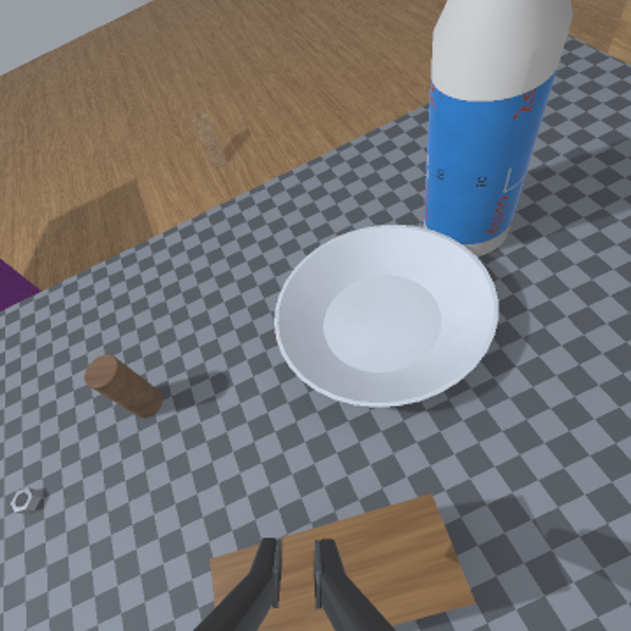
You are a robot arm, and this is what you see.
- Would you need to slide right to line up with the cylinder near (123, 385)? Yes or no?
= No
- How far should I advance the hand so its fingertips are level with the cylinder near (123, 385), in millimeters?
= 142
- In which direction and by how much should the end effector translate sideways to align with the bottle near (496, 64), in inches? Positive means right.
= 4
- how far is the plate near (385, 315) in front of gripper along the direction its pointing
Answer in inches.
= 7
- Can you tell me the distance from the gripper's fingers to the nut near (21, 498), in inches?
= 11
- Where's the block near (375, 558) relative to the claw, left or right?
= right
